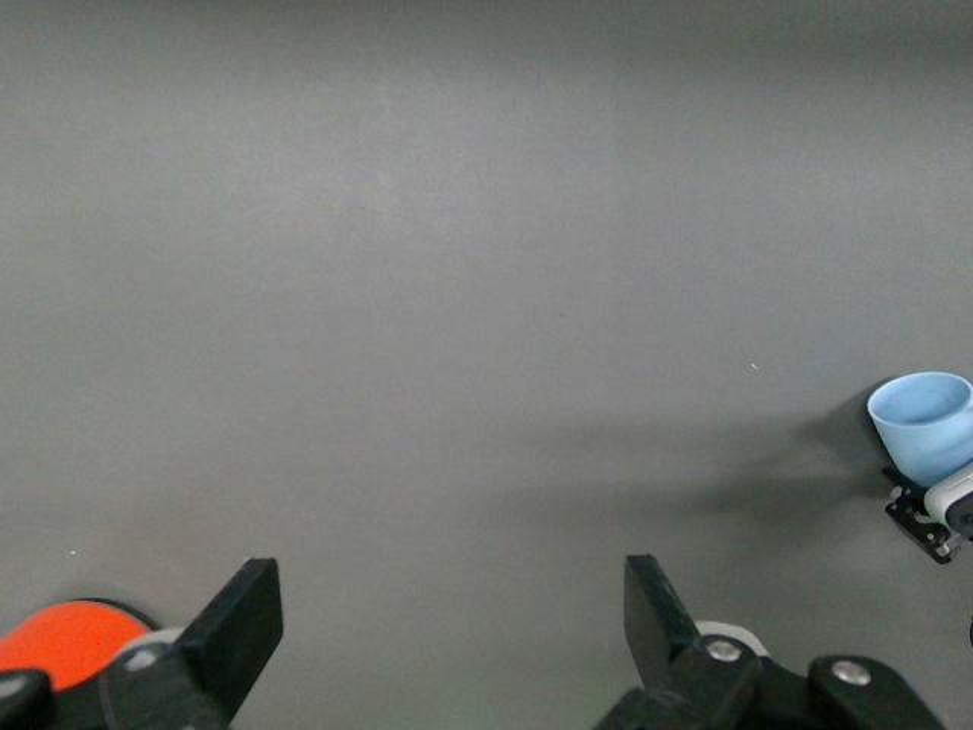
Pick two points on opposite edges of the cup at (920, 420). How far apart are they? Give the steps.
True size ≈ 10.4 cm
Endpoints: (920, 373), (920, 484)
Apparent size = 484 - 373 = 111 px
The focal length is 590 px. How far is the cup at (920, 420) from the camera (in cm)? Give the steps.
Distance from the camera = focal length * true size / apparent size = 590 * 10.4 / 111 = 55.3 cm
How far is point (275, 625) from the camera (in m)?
0.150
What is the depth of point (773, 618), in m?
0.601
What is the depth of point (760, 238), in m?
0.544
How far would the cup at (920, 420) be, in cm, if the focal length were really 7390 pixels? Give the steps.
Distance from the camera = focal length * true size / apparent size = 7390 * 10.4 / 111 = 692.4 cm
